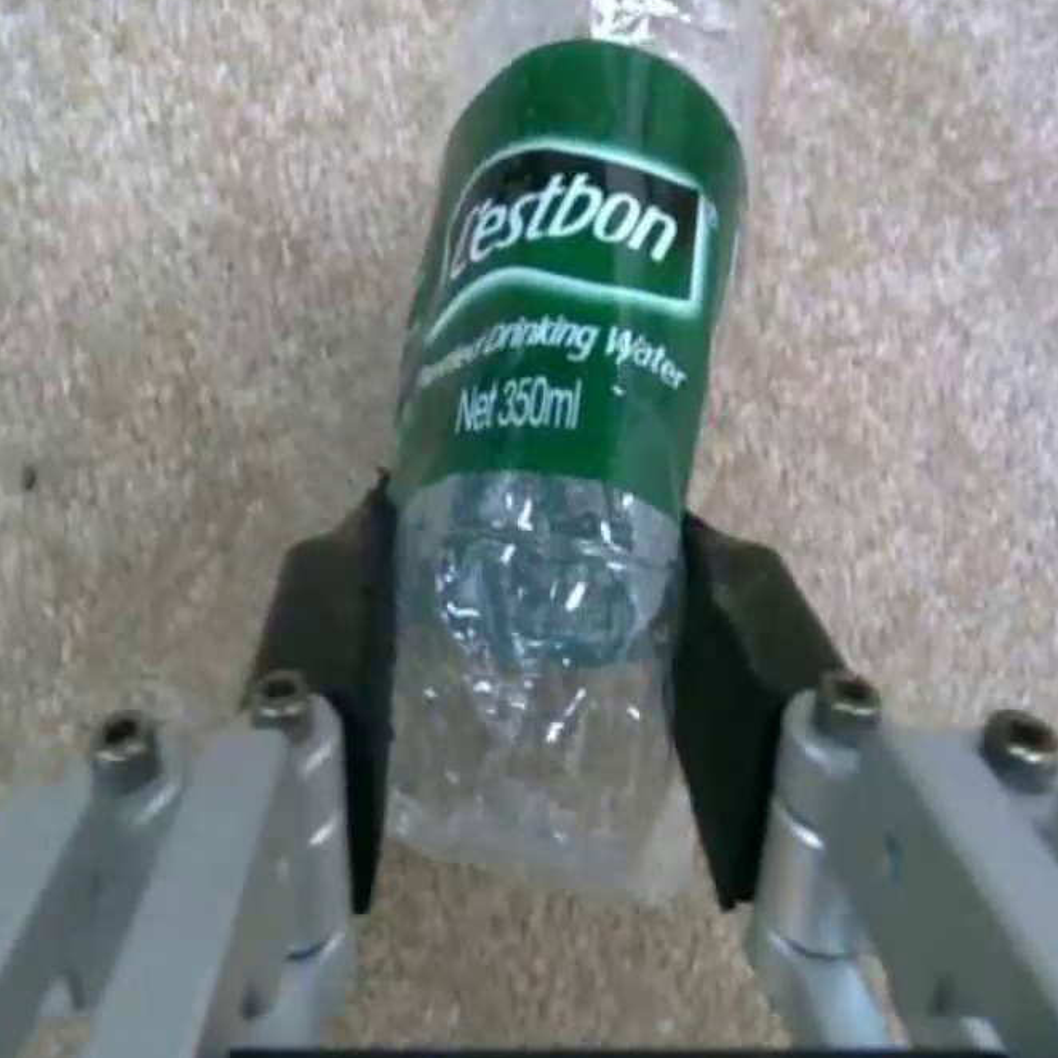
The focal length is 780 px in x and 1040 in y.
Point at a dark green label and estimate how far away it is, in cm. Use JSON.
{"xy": [577, 261], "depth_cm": 11.0}
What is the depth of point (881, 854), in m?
0.07
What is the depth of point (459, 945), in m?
0.15
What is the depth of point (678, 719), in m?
0.11
